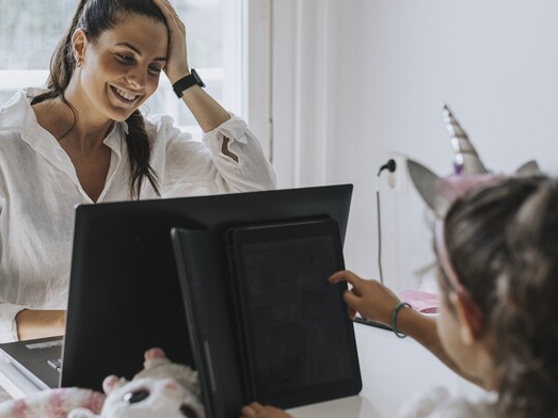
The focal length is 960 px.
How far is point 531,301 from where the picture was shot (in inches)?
31.9

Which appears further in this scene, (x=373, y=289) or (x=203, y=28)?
(x=203, y=28)

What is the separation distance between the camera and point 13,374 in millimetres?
1401

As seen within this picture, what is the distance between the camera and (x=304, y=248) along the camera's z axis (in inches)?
50.3

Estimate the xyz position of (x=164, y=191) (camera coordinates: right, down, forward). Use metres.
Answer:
(-0.24, -0.04, 2.03)

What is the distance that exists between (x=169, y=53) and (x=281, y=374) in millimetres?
884

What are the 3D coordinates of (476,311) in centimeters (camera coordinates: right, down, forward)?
(18, 10, 88)

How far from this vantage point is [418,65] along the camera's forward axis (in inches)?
97.5

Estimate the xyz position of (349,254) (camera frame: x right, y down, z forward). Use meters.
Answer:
(0.21, 0.13, 2.80)

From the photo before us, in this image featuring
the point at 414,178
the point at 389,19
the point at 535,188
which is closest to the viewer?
the point at 535,188

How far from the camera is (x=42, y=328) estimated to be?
1.57 meters

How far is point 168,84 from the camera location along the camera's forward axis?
8.85 feet

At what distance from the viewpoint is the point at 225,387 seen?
1.16 meters

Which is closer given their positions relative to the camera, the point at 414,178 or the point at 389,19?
the point at 414,178

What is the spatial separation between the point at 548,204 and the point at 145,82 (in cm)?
114

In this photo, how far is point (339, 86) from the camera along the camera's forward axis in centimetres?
278

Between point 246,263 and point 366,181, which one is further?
point 366,181

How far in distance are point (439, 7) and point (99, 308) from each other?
1.48 meters

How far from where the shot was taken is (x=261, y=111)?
9.13 feet

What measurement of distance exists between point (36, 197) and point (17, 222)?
0.18ft

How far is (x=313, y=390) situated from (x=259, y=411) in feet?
0.42

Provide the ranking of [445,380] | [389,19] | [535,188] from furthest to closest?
[389,19] → [445,380] → [535,188]

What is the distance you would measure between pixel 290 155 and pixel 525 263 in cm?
203
